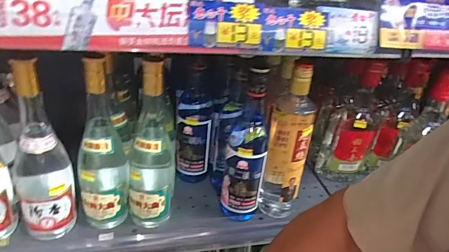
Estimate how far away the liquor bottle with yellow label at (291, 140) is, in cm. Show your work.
Edge pixels: (302, 62), (274, 218)
True span ≈ 25.7 cm
Span in pixels = √((302 − 274)² + (218 − 62)²) = 158 px
Focal length ≈ 350 px
Distance = focal length × true span ÷ span in pixels = 350 × 25.7 ÷ 158 = 56.9 cm
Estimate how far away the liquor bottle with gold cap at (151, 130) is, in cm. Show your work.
Edge pixels: (152, 54), (151, 228)
True span ≈ 26.0 cm
Span in pixels = √((152 − 151)² + (228 − 54)²) = 174 px
Distance = focal length × true span ÷ span in pixels = 350 × 26.0 ÷ 174 = 52.3 cm
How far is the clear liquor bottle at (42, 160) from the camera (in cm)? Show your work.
Edge pixels: (23, 59), (53, 238)
True span ≈ 24.7 cm
Span in pixels = √((53 − 23)² + (238 − 59)²) = 181 px
Distance = focal length × true span ÷ span in pixels = 350 × 24.7 ÷ 181 = 47.8 cm
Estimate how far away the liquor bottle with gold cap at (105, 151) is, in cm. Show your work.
Edge pixels: (103, 53), (102, 228)
True span ≈ 25.6 cm
Span in pixels = √((103 − 102)² + (228 − 53)²) = 175 px
Distance = focal length × true span ÷ span in pixels = 350 × 25.6 ÷ 175 = 51.2 cm
